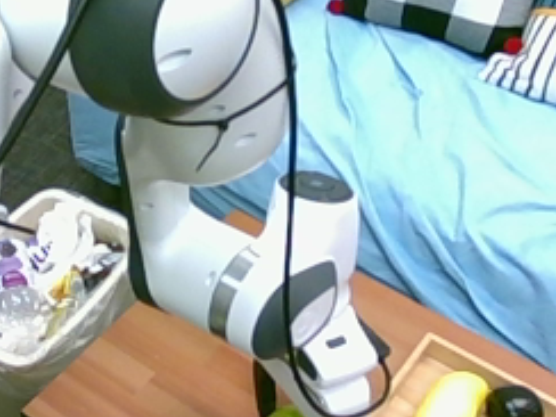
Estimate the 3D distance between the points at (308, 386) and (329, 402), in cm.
5.0
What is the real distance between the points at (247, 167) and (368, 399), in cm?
35.3
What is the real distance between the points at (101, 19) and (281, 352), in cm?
43.2
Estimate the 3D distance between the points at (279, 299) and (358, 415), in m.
0.192
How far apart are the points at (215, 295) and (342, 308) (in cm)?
15.7
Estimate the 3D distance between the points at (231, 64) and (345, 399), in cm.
49.8
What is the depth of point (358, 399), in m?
0.852
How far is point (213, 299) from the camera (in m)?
0.768
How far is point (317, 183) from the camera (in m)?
0.797
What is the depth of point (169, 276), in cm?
78.8
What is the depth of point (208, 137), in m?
0.575
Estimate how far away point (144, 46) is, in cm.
39.5
